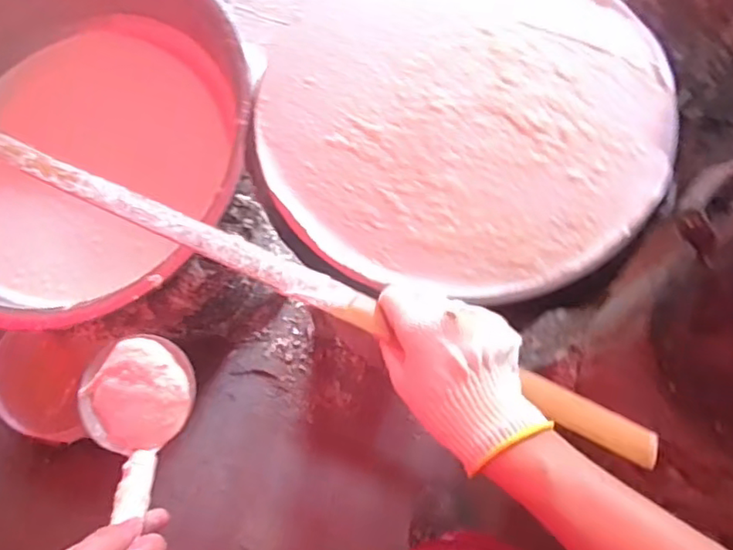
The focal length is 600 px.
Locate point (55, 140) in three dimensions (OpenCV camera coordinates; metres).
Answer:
(-0.492, -0.210, 0.904)

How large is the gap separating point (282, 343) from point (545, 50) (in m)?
0.893

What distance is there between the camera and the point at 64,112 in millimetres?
896

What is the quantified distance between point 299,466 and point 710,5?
104.5 cm

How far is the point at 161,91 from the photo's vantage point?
90.7 centimetres

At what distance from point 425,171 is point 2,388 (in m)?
0.931

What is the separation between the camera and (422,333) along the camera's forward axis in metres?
0.416

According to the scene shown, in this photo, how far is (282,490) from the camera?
125.4 centimetres

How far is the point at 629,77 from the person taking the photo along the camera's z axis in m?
0.584

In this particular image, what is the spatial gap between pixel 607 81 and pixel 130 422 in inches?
20.08

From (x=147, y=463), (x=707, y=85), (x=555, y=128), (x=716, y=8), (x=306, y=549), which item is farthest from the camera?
(x=306, y=549)

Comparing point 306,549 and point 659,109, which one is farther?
point 306,549

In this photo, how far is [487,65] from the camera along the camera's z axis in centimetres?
58.1

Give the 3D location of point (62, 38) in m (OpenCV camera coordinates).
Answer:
(-0.452, -0.349, 0.850)

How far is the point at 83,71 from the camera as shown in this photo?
87.7 cm

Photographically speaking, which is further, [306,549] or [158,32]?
[306,549]

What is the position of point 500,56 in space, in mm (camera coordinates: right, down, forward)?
(121, -204, 585)

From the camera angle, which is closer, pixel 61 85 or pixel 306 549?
pixel 61 85

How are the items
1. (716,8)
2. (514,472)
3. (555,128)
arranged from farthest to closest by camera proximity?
1. (716,8)
2. (555,128)
3. (514,472)

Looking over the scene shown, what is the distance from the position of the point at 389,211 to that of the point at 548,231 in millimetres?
136

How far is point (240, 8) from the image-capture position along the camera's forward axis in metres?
1.531

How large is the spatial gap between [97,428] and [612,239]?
1.493ft

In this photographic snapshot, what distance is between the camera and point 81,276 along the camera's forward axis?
2.580ft
